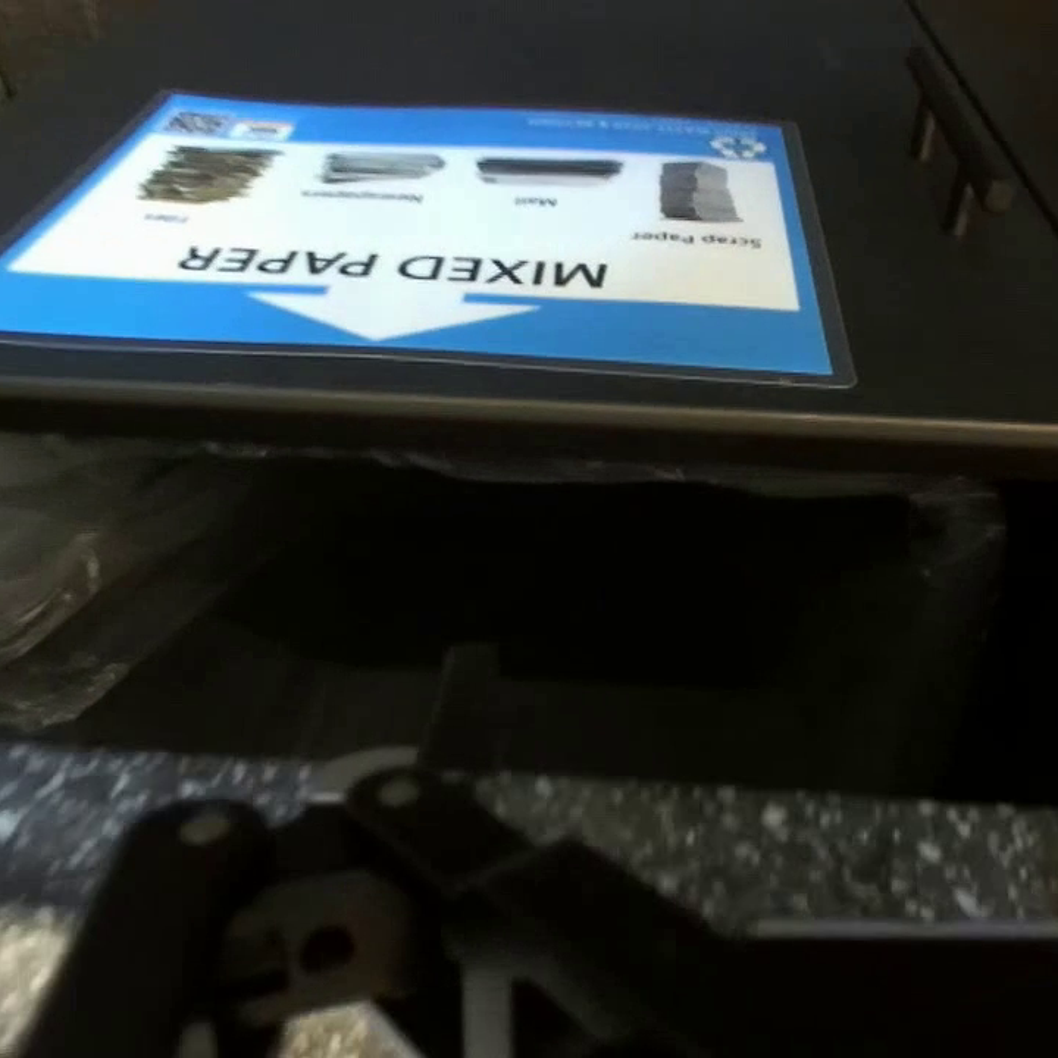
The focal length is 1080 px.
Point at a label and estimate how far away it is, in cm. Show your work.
Location: (494, 237)
Opposite edges: (35, 215), (821, 254)
Span in the image = sqrt((821 - 35)^2 + (254 - 215)^2) = 787 px
Physical span: about 27.9 cm
Distance from the camera = focal length * physical span / span in the image = 1080 * 27.9 / 787 = 38.3 cm
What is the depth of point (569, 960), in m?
0.083
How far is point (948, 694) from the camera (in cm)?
41.1
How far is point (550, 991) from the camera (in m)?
0.085
